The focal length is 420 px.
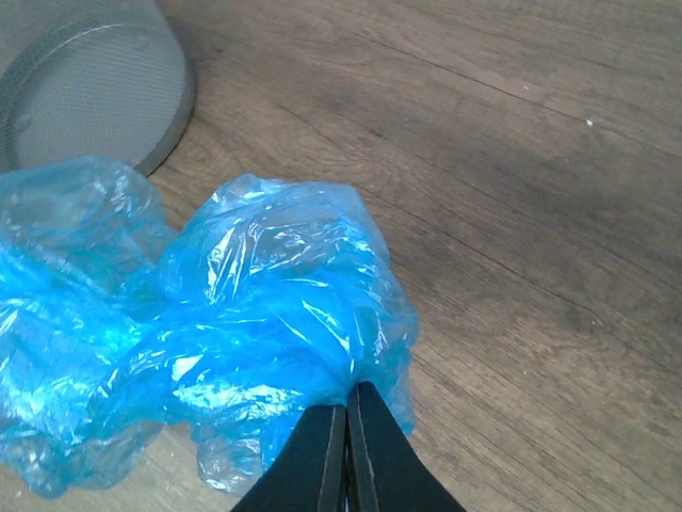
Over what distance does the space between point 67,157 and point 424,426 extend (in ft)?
1.189

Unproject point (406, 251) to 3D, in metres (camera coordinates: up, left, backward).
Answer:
(0.003, -0.046, -0.287)

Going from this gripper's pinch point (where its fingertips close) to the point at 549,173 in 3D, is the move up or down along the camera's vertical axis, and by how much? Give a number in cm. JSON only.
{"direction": "up", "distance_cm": 9.2}

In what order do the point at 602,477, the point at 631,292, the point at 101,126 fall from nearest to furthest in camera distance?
the point at 602,477 → the point at 631,292 → the point at 101,126

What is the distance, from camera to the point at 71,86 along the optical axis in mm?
383

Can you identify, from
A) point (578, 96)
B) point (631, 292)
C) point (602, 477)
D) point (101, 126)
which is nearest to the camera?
point (602, 477)

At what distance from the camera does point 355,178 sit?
309 millimetres

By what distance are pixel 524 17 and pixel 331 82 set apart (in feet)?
0.526

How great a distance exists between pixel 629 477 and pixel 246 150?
32.9cm

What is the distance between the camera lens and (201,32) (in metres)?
0.376

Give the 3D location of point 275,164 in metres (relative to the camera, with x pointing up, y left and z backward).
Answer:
(0.071, 0.049, -0.323)

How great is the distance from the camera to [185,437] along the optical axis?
274 mm

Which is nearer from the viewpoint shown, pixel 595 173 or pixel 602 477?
pixel 602 477

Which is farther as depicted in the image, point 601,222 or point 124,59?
point 124,59

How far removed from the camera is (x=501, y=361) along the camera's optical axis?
0.843 feet

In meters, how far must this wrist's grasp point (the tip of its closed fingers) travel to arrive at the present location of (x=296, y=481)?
0.042

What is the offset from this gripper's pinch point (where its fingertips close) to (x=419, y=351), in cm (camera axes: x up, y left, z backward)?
(-2.7, -5.0, -17.2)

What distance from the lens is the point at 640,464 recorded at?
230 mm

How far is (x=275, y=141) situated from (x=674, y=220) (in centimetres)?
28.2

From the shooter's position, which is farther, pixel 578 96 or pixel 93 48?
pixel 93 48

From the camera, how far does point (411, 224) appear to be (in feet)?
0.957

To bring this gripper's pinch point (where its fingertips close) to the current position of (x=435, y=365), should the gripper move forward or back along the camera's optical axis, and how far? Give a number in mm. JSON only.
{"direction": "forward", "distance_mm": 168}

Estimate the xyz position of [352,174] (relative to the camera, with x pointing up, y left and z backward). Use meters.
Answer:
(0.061, -0.010, -0.310)

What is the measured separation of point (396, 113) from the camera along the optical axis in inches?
12.57

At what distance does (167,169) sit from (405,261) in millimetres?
207

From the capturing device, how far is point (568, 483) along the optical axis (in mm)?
233

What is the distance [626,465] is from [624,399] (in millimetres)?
36
